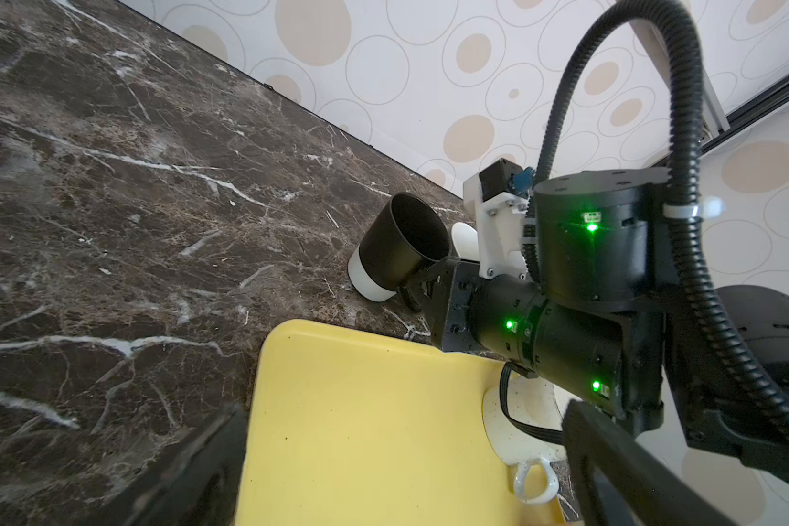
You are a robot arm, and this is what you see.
Q: What is the remaining forward travel for the fingers to reach the yellow tray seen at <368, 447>?
A: Roughly 12.1 cm.
Q: sideways offset the yellow tray vs gripper
A: Close to 3.0 cm left.
Q: What forward distance along the gripper's axis separates the fingertips from the handle seen at <521, 471>?
A: Looks like 15.6 cm.
Q: The handle seen at <521, 471> on the left side of the tool? Reply YES or NO.
A: NO
Q: If I want the jaws centered on the handle seen at <521, 471> vertically in the wrist view, how far up or down do I go?
A: Shift 30.0 cm down to line up.
